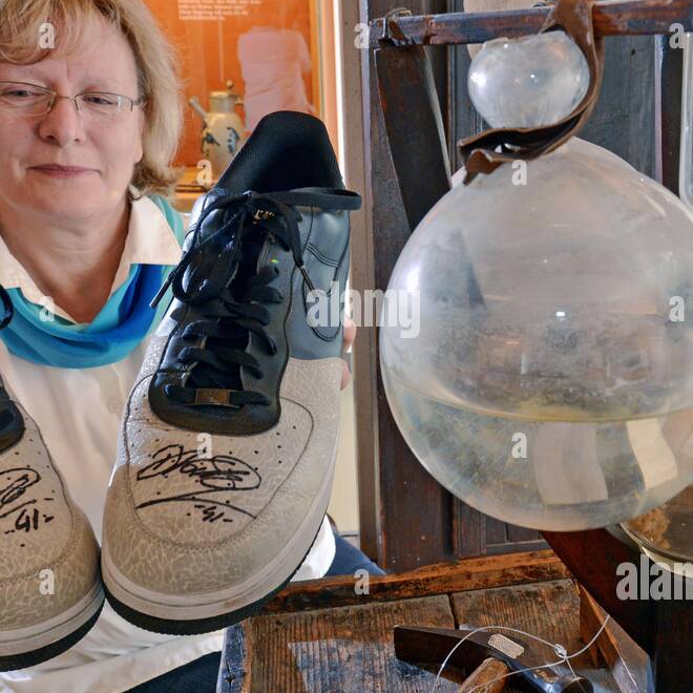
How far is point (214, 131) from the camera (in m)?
1.869
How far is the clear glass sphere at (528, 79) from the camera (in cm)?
34.5
